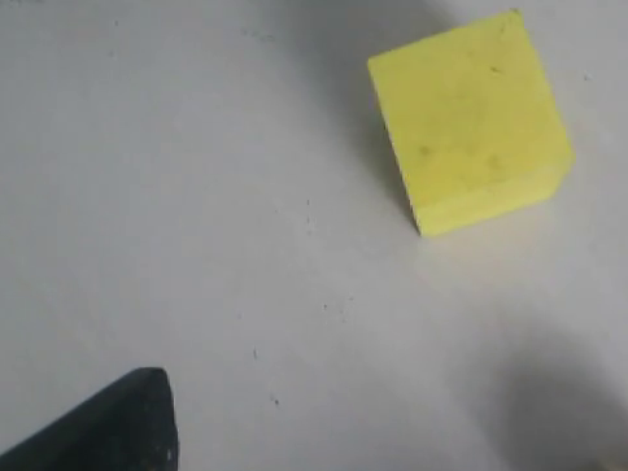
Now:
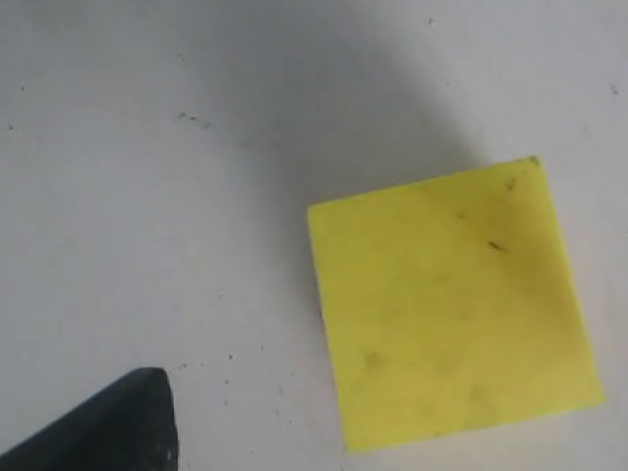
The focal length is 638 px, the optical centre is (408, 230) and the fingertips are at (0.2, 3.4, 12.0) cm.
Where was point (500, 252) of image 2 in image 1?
[498, 74]
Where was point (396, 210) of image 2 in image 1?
[427, 54]
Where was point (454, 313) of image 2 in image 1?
[473, 115]
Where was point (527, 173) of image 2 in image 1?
[512, 19]
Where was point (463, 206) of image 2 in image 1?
[471, 47]
